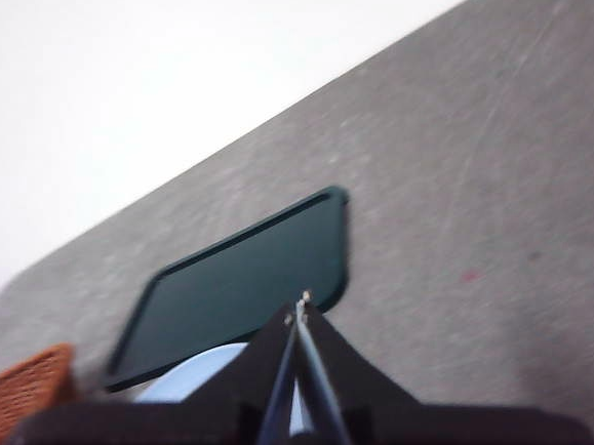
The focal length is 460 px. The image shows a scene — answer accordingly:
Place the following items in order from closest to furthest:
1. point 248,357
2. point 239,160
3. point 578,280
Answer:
point 248,357 → point 578,280 → point 239,160

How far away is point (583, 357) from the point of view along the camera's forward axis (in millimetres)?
213

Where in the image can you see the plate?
(202, 373)

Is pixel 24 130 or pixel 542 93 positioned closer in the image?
pixel 542 93

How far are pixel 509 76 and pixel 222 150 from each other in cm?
50.6

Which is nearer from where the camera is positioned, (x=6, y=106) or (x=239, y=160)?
(x=239, y=160)

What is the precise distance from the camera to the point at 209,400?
3.07 inches

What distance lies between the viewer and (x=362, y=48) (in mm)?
718

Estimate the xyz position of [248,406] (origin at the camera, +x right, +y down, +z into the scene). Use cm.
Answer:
(-0.7, 2.6, 6.4)

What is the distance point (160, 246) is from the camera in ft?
2.094

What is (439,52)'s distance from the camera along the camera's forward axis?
573 mm

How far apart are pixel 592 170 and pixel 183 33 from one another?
0.622 meters

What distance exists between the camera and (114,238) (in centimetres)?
79.8

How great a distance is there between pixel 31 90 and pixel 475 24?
2.328ft

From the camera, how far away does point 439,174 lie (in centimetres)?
38.5

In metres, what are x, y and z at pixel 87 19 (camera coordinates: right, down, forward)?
(-0.326, -0.316, 0.725)

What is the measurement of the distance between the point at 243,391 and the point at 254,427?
0.56 inches

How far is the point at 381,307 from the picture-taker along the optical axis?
0.313 meters
